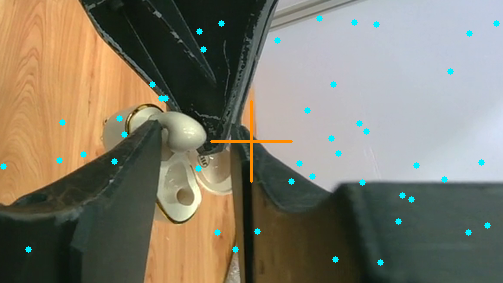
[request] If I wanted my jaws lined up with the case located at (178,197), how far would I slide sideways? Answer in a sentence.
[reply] To be in line with the case located at (178,197), the fingertips should slide 0.7 cm left.
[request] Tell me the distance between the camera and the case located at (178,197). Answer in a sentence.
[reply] The case located at (178,197) sits 16.1 cm from the camera.
